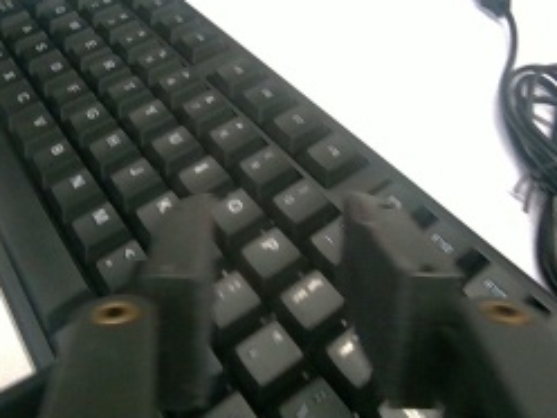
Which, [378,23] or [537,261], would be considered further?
[378,23]

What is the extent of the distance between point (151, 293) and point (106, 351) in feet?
0.045

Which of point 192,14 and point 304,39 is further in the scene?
point 304,39

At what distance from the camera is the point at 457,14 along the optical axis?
0.259m

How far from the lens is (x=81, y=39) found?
0.212 metres

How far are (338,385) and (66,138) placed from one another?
0.134 meters

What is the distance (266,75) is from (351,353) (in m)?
0.116

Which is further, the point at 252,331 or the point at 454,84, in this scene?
the point at 454,84

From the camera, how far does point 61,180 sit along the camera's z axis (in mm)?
165

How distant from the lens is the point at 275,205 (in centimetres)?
15.6

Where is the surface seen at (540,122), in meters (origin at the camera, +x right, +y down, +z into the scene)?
(0.107, -0.035, 0.209)

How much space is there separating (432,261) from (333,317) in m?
0.062

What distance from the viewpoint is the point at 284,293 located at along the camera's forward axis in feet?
0.454

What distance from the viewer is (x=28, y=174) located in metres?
0.170

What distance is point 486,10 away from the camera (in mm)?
262

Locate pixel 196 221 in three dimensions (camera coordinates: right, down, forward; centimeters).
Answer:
(-1.6, 0.2, 9.1)

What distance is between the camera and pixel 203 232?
88mm

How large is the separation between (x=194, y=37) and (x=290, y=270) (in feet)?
0.391

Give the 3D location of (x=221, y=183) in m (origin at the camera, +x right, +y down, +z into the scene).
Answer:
(-0.019, -0.009, 0.162)

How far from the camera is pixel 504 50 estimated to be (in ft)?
0.792

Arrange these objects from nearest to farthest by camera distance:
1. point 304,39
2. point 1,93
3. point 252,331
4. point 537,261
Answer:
point 252,331, point 537,261, point 1,93, point 304,39

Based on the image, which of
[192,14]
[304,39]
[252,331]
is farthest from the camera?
[304,39]

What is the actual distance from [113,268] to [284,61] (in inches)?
5.38
